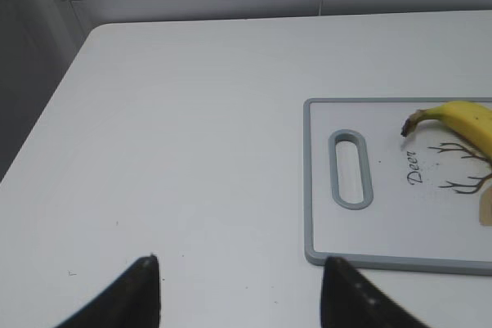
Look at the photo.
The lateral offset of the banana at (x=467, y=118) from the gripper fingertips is 242 millimetres to the right.
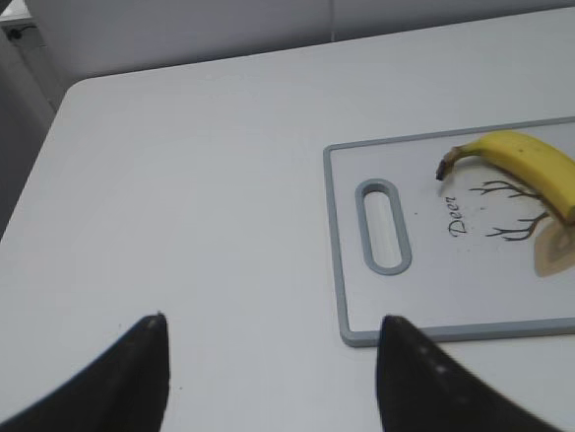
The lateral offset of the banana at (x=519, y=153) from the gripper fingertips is 226 millimetres to the right.
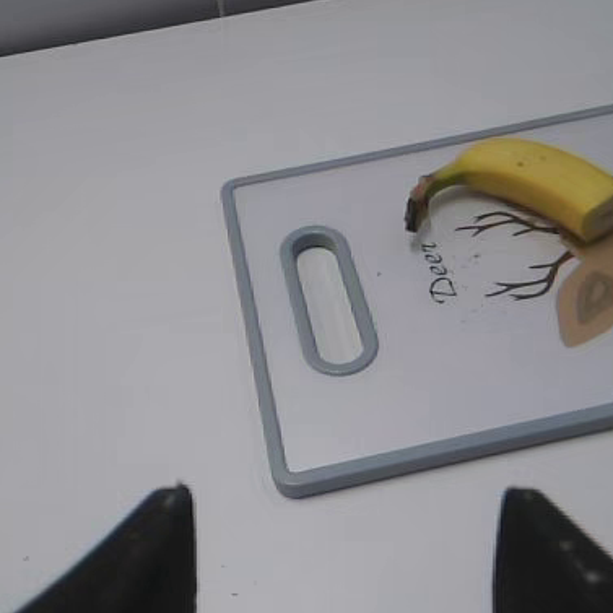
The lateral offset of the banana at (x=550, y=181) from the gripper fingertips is 119 millimetres to the right.
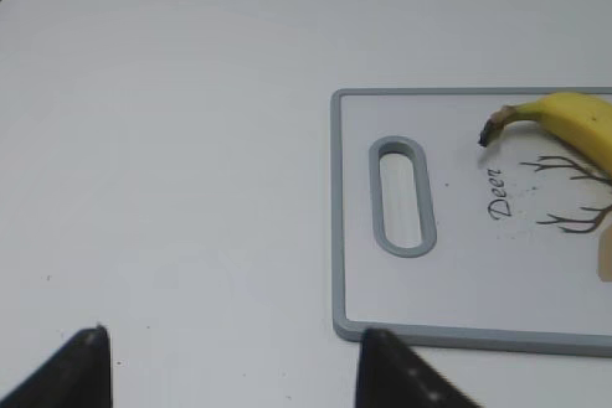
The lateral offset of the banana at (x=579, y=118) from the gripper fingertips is 242 millimetres to the right.
